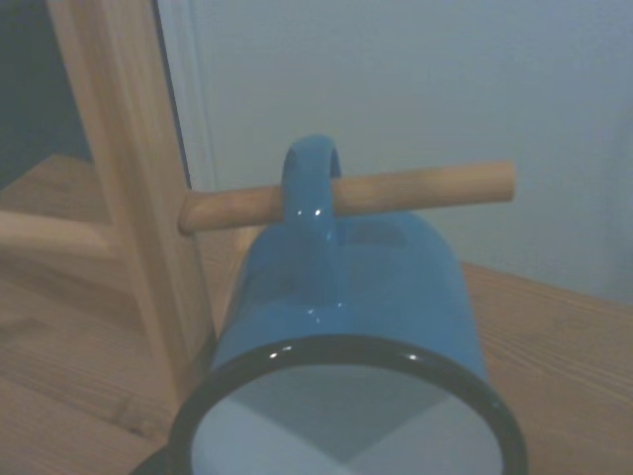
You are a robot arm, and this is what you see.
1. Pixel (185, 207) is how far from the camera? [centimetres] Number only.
14.6
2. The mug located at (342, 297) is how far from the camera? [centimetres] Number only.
13.9
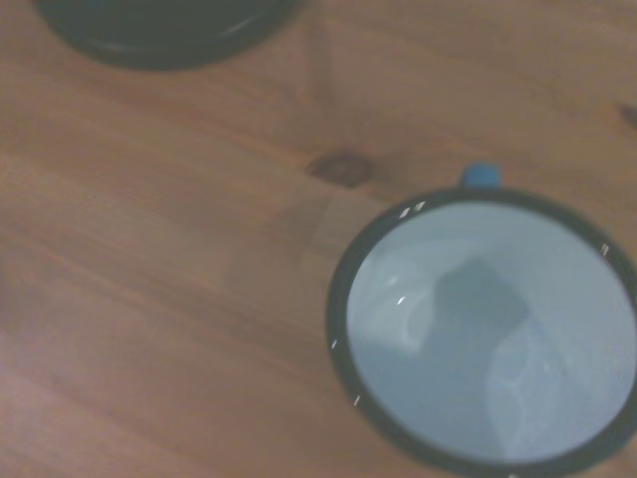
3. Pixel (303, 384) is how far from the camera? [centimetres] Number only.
24.9
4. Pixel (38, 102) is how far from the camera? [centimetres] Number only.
31.2
